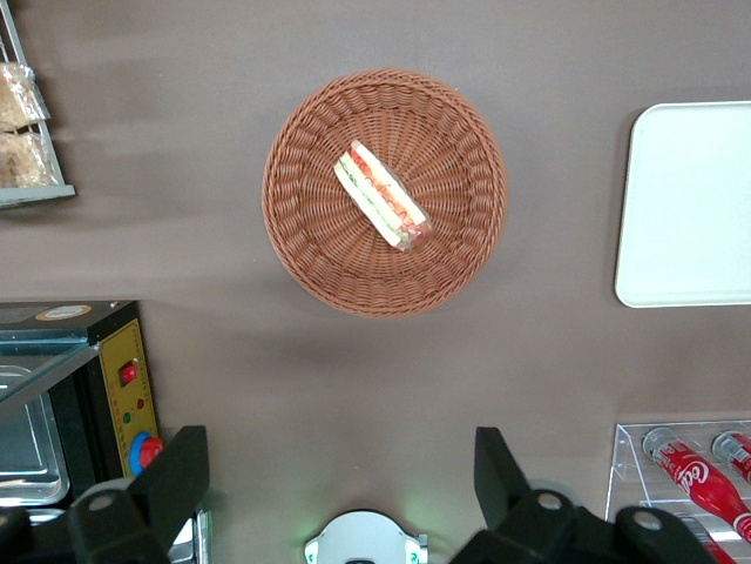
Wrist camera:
Q1. Which way is the sandwich at x=380, y=194 from the fingertips, left or right, and how far? Reply in plain English.
A1. It's 1.6 centimeters right.

Q2. Along the approach axis only, how far from the fingertips to the round reddish-brown wicker basket at x=299, y=253? Reply in plain English.
A2. 42.9 centimeters or so.

Q3. What is the forward (approach-axis) distance from the jaw tips to the sandwich at x=380, y=194? Reply in plain English.
A3. Roughly 36.0 centimeters.

Q4. To line the hand up with the round reddish-brown wicker basket at x=299, y=253, how far left or right, and how far up or down? Reply in plain English.
A4. Go 8.6 centimeters left and 2.6 centimeters up.

